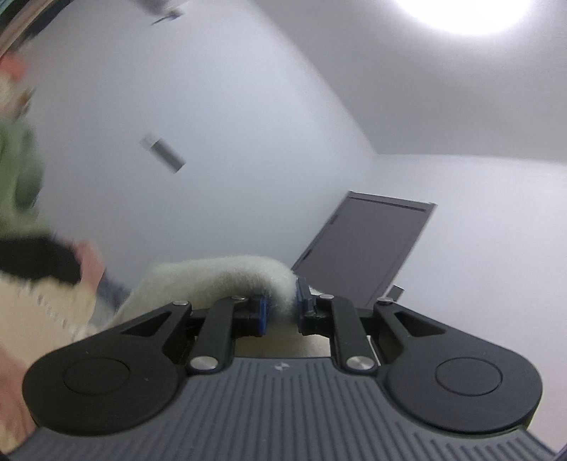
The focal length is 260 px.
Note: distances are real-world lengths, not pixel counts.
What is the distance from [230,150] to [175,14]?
1252 mm

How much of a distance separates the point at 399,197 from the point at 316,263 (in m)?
0.888

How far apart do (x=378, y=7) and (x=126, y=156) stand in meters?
1.949

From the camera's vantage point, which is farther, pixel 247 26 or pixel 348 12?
pixel 247 26

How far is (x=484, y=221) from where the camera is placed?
132.9 cm

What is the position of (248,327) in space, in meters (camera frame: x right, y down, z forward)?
(-0.013, 0.039, 0.095)

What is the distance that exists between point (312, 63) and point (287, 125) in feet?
2.165

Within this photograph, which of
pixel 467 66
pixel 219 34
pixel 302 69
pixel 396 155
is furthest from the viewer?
pixel 396 155

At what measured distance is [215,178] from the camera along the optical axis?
1925 millimetres

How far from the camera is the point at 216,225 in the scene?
6.568ft

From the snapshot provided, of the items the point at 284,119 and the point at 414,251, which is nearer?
the point at 414,251

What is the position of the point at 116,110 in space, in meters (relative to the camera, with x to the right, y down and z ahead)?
(-1.158, -0.783, 1.456)

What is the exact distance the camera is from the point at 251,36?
70.35 inches

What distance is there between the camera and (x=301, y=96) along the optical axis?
211.0 cm

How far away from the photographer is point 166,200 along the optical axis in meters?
1.778

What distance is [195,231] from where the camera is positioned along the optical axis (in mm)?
1927

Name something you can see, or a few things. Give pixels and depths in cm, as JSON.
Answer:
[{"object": "cream fleece garment", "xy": [227, 271], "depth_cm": 12.4}]

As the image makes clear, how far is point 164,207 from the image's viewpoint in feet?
5.852
